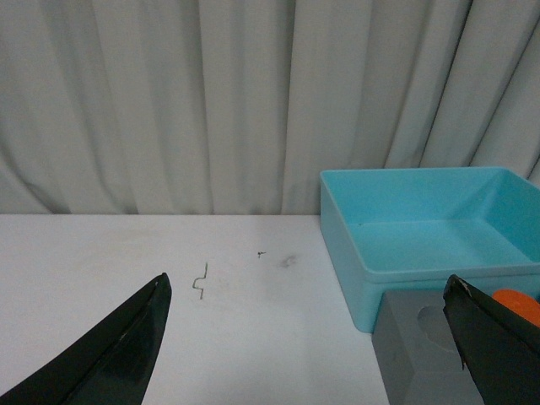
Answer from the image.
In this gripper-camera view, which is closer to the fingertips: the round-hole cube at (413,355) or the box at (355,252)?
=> the round-hole cube
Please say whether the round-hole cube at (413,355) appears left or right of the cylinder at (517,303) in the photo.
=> left
